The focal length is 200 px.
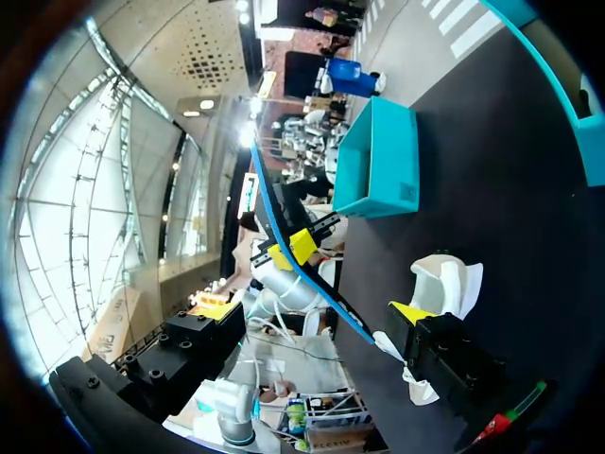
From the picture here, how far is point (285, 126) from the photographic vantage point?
393.9cm

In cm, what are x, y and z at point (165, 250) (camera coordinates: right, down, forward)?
(-453.0, 52.6, 476.0)

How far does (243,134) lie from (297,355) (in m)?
6.58

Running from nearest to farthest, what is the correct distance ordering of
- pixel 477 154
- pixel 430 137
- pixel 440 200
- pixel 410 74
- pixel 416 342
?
pixel 416 342 < pixel 477 154 < pixel 440 200 < pixel 430 137 < pixel 410 74

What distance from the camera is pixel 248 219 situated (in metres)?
1.77

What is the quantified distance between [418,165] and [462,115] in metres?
0.19

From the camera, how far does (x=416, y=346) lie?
2.80 inches

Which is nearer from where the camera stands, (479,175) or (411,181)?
(479,175)

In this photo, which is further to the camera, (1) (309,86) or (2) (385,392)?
(1) (309,86)

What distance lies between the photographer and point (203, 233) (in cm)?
630.0

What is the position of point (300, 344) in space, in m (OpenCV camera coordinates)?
(-0.085, 0.606, 0.956)

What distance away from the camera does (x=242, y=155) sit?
6.05 meters

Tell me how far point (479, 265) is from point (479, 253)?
25 millimetres

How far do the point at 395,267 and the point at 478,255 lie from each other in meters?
0.28

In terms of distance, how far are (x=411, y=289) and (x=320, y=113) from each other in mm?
4610

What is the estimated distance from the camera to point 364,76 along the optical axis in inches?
90.12

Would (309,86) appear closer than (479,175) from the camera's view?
No

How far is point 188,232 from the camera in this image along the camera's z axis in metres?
5.73

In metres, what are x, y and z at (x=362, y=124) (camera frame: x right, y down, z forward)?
(0.154, -0.358, 0.576)

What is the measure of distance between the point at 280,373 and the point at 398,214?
90.6cm

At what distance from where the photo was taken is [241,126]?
554.2 cm

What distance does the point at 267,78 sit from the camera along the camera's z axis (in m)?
4.77

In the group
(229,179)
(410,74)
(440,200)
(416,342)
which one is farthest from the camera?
(229,179)
